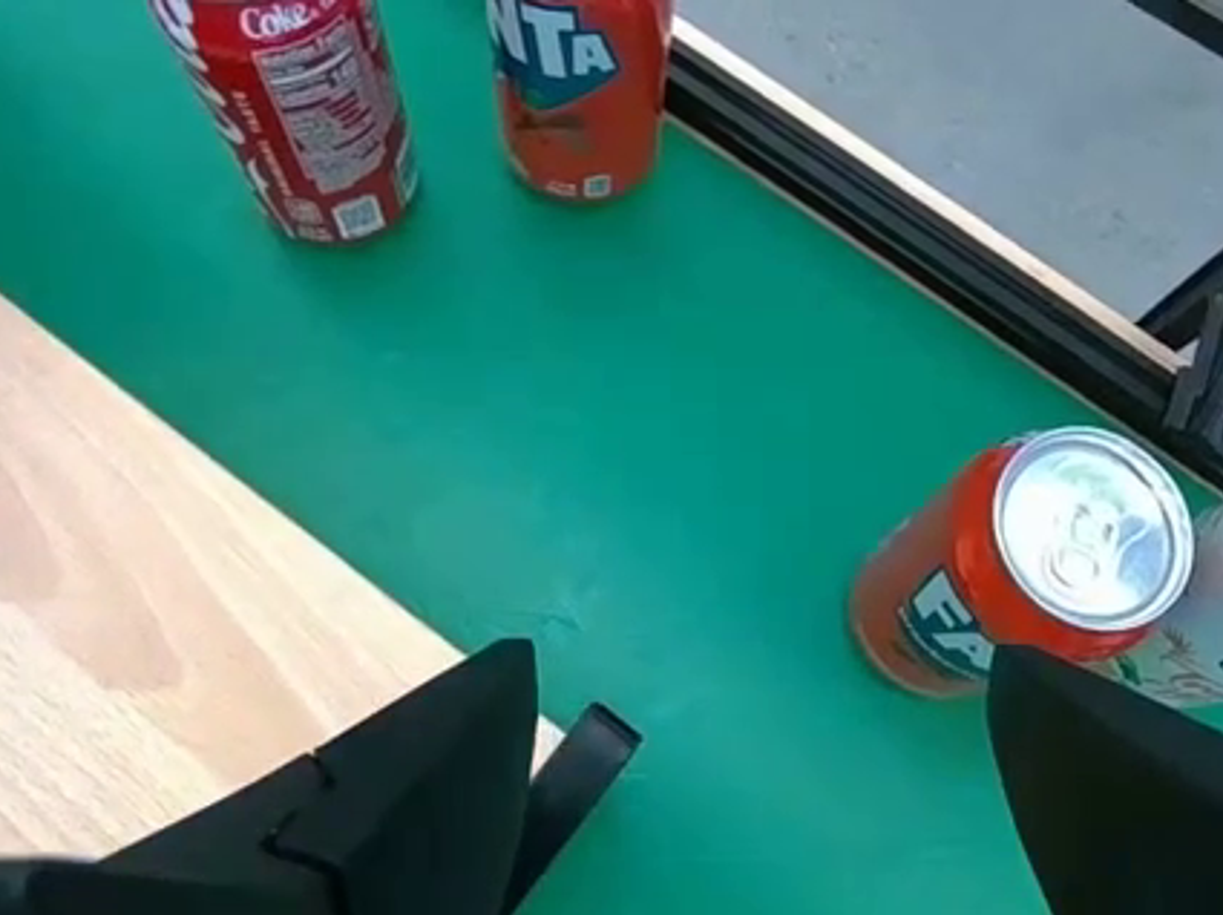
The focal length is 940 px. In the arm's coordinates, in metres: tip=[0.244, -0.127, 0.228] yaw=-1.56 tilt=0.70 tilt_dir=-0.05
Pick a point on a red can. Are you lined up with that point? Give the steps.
Red can: pixel (289, 70)
Where the gripper would land if lowered straight down: (676, 800)
Offset right in the image ≈ -0.126 m
Offset up in the image ≈ 0.204 m
Image right, in the arm's axes = (cos(yaw), sin(yaw)) = (cos(-1.56), sin(-1.56)) = (0.011, -1.000)
Image up, in the arm's axes = (-sin(yaw), cos(yaw)) = (1.000, 0.011)
Move = offset right · image right + offset up · image up = -0.126 · (0.011, -1.000) + 0.204 · (1.000, 0.011) = (0.203, 0.128) m
Goal = tip + move = (0.244, -0.127) + (0.203, 0.128) = (0.447, 0.001) m
Length of the move = √(0.203² + 0.128²) = 0.240 m
Lined up (within 0.02 m)? 0.240 ≥ 0.02, so no
